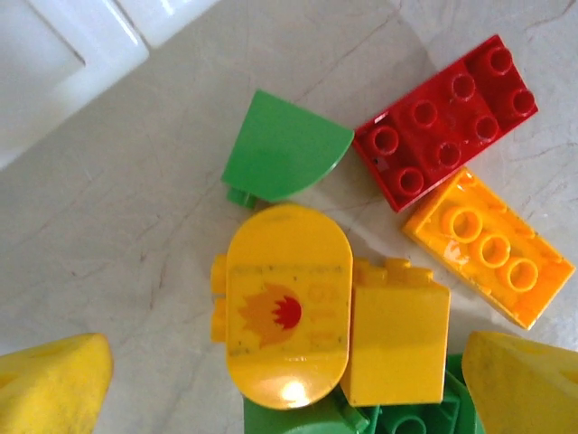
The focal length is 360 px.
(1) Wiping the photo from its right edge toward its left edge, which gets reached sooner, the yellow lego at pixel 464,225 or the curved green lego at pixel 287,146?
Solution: the yellow lego
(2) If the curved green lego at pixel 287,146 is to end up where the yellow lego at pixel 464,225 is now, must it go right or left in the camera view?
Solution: right
